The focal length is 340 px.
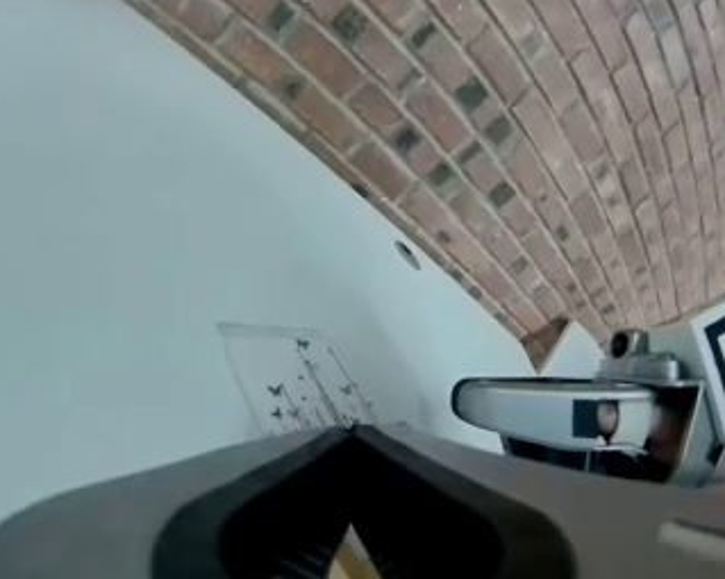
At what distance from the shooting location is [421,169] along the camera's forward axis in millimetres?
523

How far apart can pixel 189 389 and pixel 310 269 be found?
16.3 centimetres

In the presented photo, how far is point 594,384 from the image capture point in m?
0.161

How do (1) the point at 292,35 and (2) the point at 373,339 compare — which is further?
(1) the point at 292,35

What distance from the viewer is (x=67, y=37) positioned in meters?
0.193

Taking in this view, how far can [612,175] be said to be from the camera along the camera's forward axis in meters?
0.556

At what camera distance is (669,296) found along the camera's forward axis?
0.839 meters

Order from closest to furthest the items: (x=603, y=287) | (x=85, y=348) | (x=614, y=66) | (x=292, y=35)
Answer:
(x=85, y=348) → (x=292, y=35) → (x=614, y=66) → (x=603, y=287)

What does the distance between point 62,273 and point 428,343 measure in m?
0.344

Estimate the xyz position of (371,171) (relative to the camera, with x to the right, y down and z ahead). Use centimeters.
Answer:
(1.5, -18.6, 51.9)

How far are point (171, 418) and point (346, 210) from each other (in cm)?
35.6

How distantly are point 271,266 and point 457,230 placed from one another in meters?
0.444

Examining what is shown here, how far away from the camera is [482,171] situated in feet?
1.750

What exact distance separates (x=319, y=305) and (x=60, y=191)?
18.9 cm

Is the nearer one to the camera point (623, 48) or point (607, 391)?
point (607, 391)

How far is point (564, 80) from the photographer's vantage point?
43.5 centimetres

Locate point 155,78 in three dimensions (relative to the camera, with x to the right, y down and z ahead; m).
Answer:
(-0.204, -0.207, 0.270)

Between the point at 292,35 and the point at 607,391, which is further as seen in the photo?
the point at 292,35

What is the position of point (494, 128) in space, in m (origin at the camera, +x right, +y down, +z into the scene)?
(0.208, -0.250, 0.484)

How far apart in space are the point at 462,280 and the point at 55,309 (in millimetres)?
672

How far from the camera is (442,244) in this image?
629 mm

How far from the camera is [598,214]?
0.615 m

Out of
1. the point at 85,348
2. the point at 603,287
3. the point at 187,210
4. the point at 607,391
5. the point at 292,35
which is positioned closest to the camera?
the point at 85,348
